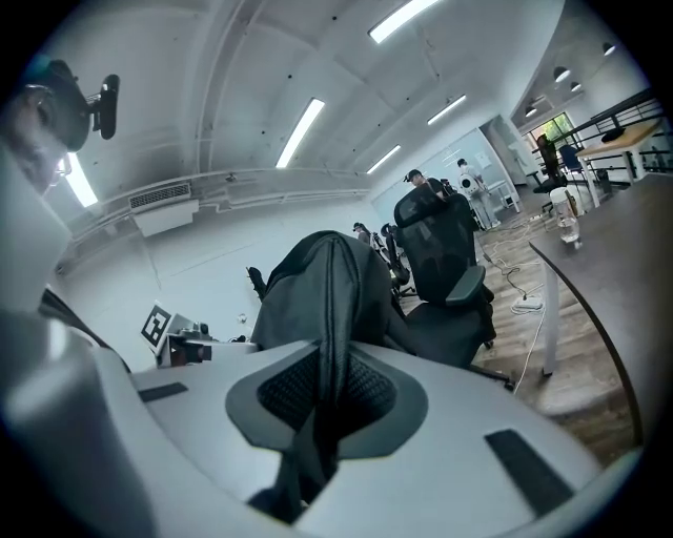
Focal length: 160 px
How far is the spot at 379,219 beyond the chair at pixel 447,278 as seen from the camera? In cm, please. A rough figure will do. Write numbers in words.
Answer:
Five hundred sixteen centimetres
What is the direct line distance between the bag at pixel 331,305 and the spot at 379,219? In cm, please. A rough figure will do. Write numbers in words.
Answer:
Six hundred forty centimetres
Work out how far the bag at pixel 331,305 is from the camera's viewpoint. In cm, please. A rough figure will do. Write numbers in words.
Answer:
Ten centimetres
Which of the spot at 358,199 and the spot at 391,135 is the camera farther from?
Answer:
The spot at 358,199
Checking: how far is the spot at 285,158 from the chair at pixel 447,278? In cm, please. A rough figure will do. Write numbers in words.
Answer:
Two hundred seventy-one centimetres
